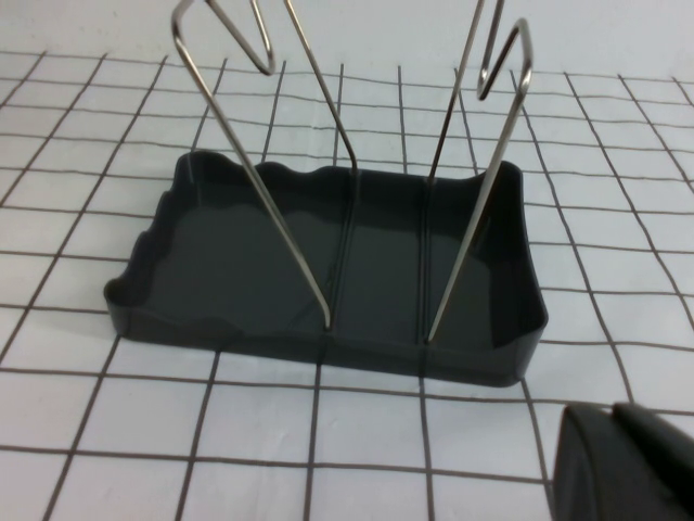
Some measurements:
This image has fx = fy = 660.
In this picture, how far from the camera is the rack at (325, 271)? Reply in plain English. Maybe 0.369 m.
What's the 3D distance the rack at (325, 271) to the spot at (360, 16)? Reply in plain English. 0.264 m or so.
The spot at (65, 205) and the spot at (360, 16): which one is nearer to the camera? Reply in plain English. I'd say the spot at (65, 205).
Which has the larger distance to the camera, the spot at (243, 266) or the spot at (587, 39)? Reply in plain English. The more distant is the spot at (587, 39).
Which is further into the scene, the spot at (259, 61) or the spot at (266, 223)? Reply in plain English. The more distant is the spot at (259, 61).
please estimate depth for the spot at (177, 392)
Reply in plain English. 0.301 m from the camera.
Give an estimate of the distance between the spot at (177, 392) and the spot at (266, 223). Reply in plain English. Roughly 0.132 m in a straight line.
